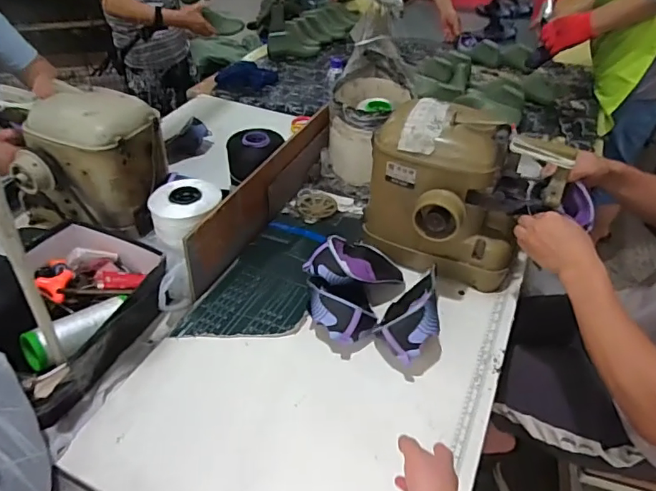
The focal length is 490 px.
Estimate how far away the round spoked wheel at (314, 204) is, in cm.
112.9
